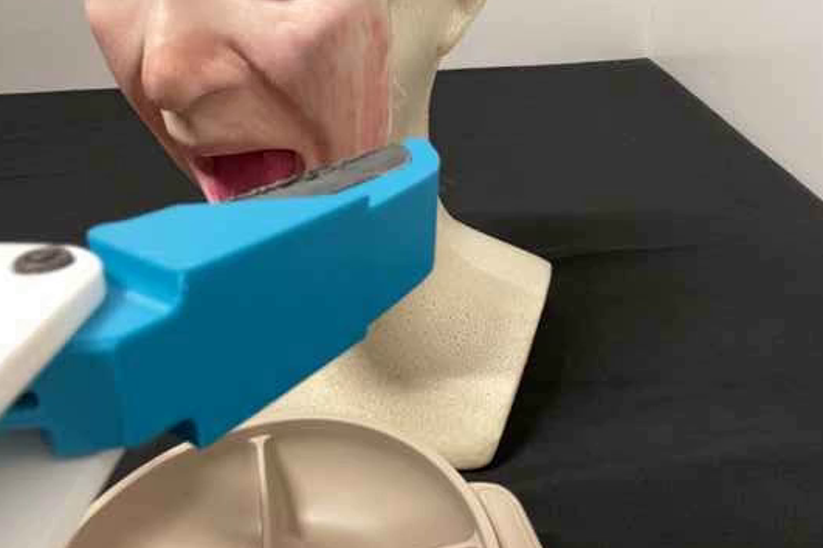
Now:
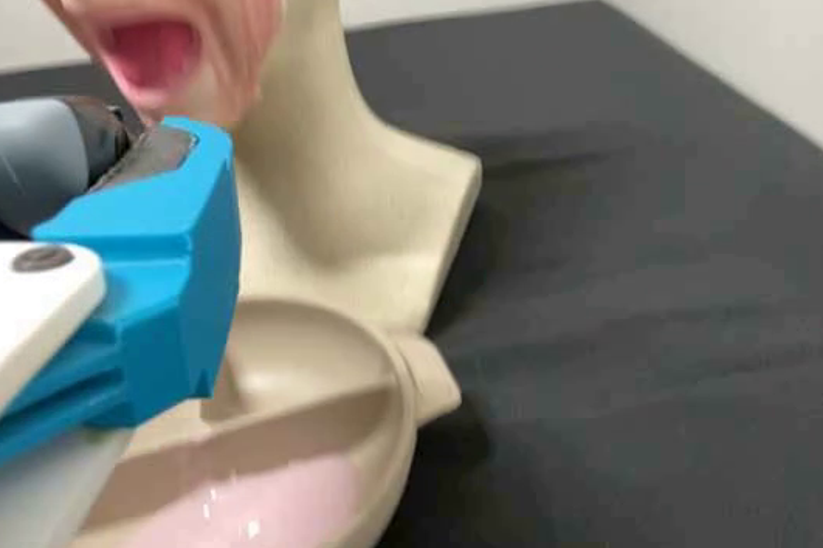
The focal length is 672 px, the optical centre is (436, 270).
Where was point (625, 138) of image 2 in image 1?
[689, 234]
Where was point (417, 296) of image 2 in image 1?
[489, 420]
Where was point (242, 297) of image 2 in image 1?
[306, 417]
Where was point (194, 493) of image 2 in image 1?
out of view
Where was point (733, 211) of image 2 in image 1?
[814, 334]
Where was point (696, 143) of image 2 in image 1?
[765, 247]
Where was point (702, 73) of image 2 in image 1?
[763, 164]
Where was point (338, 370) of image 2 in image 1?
[409, 509]
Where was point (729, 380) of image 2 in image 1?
out of view
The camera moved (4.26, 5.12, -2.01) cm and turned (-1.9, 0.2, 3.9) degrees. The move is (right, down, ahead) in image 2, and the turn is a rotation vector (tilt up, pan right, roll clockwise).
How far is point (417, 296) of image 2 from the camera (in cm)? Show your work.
Match in image 1: (489, 420)
Lens distortion: small
With the camera's turn undone = (489, 420) rotated by (1.9, -0.2, -3.9) degrees = (496, 393)
Disparity in y = 393 − 296 = 97 px
Pixels from centre = 393 − 270 = 123 px
Depth = (focal length × move down − pixels from centre × move ahead) / disparity = (672 × 5.12 − 123 × (-2.01)) / 97 = (3440.64 − (-247.23)) / 97 = 3687.87 / 97 = 38.0 cm
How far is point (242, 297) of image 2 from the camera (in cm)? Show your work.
Match in image 1: (306, 417)
Lens distortion: small
With the camera's turn undone = (306, 417) rotated by (1.9, -0.2, -3.9) degrees = (314, 402)
Disparity in y = 402 − 297 = 105 px
Pixels from centre = 402 − 270 = 132 px
Depth = (focal length × move down − pixels from centre × move ahead) / disparity = (672 × 5.12 − 132 × (-2.01)) / 105 = (3440.64 − (-265.32)) / 105 = 3705.96 / 105 = 35.3 cm
